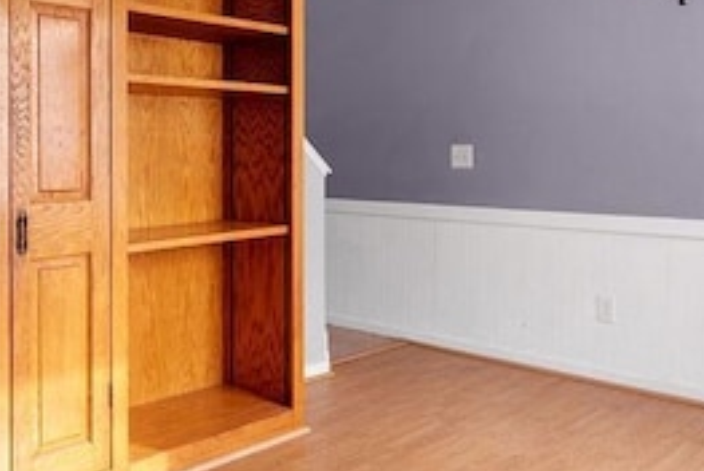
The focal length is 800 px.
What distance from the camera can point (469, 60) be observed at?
15.5ft

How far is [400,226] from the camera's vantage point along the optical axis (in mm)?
5071

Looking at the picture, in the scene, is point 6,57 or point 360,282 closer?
point 6,57

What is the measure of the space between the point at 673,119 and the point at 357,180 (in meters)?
1.88

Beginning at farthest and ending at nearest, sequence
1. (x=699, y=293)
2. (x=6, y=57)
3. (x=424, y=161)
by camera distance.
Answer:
(x=424, y=161) > (x=699, y=293) > (x=6, y=57)

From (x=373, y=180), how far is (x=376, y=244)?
1.33ft

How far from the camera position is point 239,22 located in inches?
120

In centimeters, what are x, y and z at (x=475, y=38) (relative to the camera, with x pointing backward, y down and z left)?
(-469, -114, -67)

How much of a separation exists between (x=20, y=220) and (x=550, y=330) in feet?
10.1

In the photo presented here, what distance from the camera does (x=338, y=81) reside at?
5.28m

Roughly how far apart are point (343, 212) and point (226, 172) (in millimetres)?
1791

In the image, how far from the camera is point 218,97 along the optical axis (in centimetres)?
350

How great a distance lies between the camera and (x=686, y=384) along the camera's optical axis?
4.24 metres

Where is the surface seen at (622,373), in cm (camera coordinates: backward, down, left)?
(-440, 66, -129)

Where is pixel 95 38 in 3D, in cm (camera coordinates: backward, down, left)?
(-249, -65, 85)

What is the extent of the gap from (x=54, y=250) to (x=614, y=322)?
2.97 m

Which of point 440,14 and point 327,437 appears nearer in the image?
point 327,437

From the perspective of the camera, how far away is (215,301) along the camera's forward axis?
3.65 m

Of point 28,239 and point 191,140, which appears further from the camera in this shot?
point 191,140

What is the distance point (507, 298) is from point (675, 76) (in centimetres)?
144

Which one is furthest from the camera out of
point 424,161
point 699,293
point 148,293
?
point 424,161

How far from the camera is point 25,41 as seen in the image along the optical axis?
2.29m

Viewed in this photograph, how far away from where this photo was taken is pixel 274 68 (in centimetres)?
338
